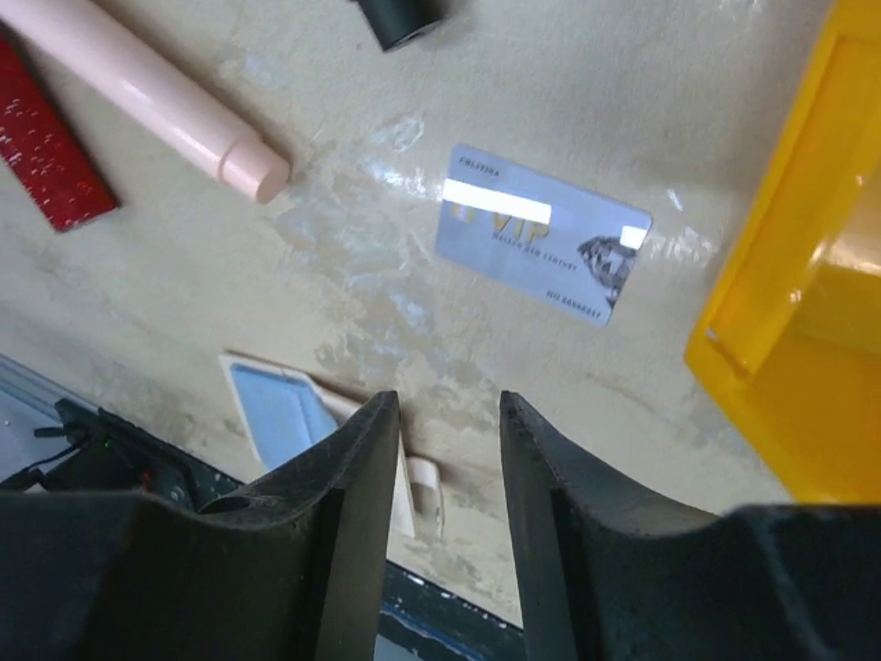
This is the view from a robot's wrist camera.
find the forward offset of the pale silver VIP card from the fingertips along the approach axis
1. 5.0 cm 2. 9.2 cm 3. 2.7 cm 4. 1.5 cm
2. 9.2 cm
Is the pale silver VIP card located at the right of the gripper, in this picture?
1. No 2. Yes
2. Yes
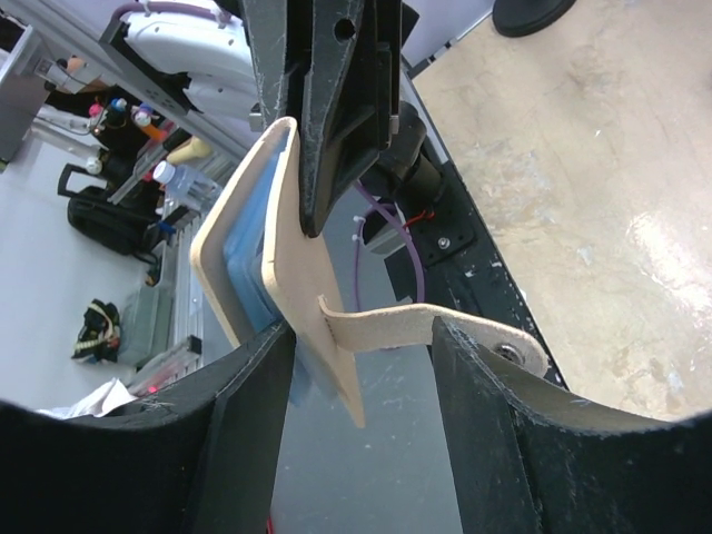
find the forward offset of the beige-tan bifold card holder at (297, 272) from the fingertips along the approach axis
1.0 cm
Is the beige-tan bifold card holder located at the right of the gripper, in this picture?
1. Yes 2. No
2. No
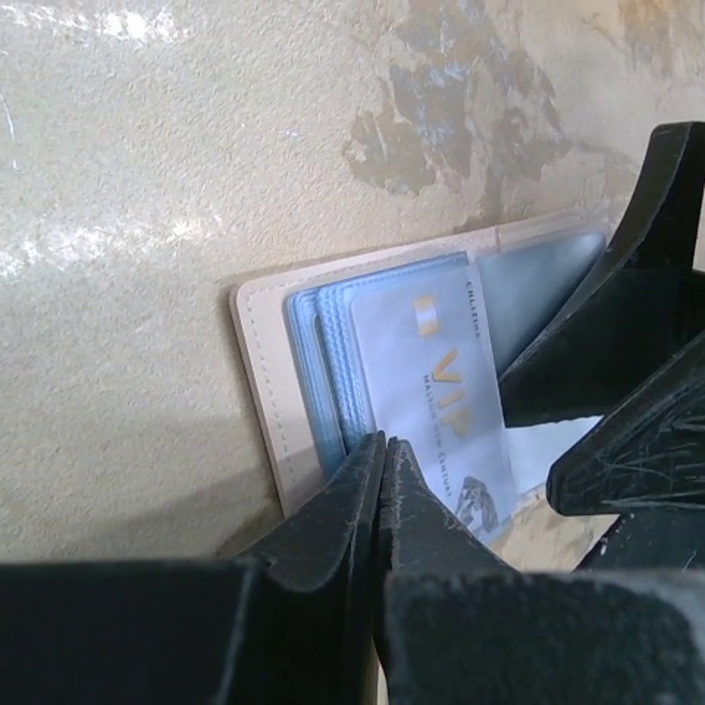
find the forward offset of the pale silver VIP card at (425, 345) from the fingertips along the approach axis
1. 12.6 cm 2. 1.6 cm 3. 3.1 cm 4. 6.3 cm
3. 3.1 cm
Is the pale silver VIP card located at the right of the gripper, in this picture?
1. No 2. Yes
2. Yes
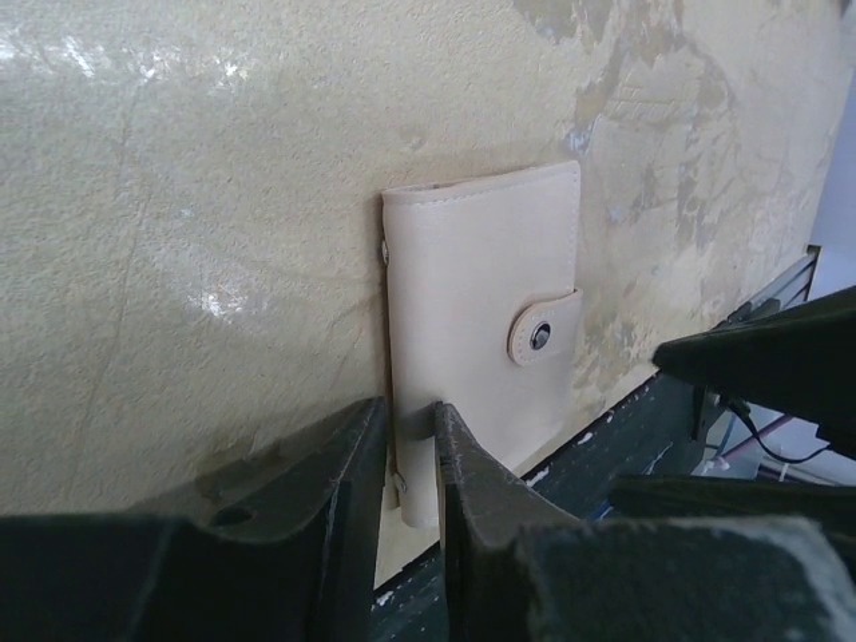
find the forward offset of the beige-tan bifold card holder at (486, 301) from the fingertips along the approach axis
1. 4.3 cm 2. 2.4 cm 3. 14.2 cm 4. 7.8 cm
2. 2.4 cm
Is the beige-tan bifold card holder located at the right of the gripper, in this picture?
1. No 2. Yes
2. Yes
